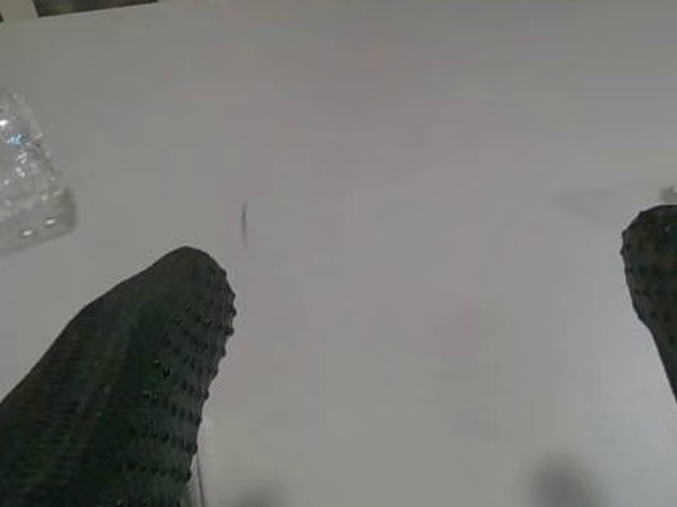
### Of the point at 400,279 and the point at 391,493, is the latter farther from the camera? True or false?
False

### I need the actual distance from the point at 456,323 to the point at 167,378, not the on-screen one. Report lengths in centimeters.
14.4 centimeters

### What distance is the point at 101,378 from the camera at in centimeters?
6.8 centimeters

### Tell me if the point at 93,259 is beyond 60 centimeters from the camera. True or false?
False

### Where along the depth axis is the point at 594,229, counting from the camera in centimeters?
24.3 centimeters

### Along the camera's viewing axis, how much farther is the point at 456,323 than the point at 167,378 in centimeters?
13.2 centimeters

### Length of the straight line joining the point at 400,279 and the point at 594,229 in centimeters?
7.8 centimeters

